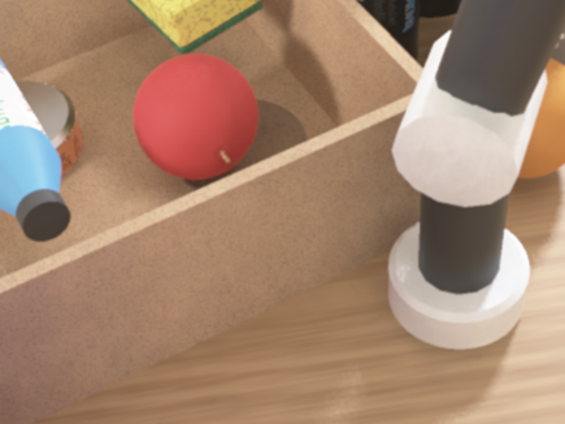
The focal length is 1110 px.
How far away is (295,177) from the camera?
625mm

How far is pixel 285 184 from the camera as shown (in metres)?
0.62

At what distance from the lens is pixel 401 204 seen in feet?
2.28

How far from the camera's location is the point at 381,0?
2.491 feet

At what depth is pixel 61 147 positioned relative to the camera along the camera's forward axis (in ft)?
2.50

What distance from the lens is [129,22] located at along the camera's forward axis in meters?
0.87

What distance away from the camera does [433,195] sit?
0.58 meters

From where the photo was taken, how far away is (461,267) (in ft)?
2.08

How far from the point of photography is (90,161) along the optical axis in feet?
2.59
